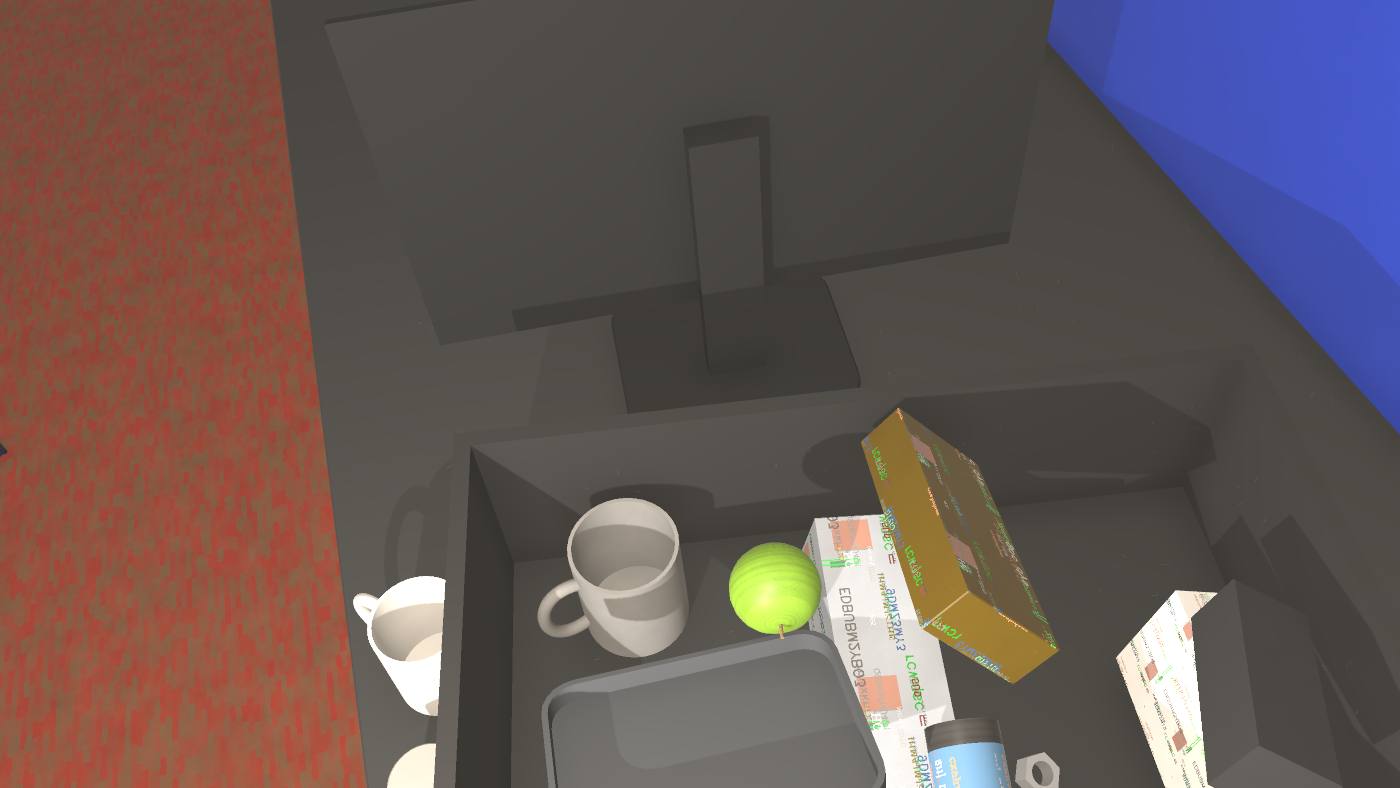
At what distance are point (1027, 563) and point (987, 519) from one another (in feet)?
0.536

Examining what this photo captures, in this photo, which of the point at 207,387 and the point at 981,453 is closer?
the point at 981,453

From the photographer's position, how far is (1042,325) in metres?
1.114

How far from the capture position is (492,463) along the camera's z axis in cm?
87.1

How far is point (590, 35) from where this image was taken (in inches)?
32.34

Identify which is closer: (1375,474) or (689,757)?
(689,757)

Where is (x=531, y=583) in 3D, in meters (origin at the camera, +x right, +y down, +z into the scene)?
(-0.141, 0.159, 0.967)

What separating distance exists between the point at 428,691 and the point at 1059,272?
72.3 cm

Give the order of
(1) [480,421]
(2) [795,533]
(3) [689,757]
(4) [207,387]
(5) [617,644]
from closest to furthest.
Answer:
1. (3) [689,757]
2. (5) [617,644]
3. (2) [795,533]
4. (1) [480,421]
5. (4) [207,387]

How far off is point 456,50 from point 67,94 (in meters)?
2.475

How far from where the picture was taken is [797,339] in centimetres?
111.0

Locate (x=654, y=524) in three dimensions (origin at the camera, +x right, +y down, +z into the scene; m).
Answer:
(-0.036, 0.103, 0.906)

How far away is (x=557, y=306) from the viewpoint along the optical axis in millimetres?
1020

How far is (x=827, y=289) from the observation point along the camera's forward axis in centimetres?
115.0

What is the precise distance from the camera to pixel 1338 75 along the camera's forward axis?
0.961m

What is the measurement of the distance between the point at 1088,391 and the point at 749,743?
0.373 m

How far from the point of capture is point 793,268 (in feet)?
3.403

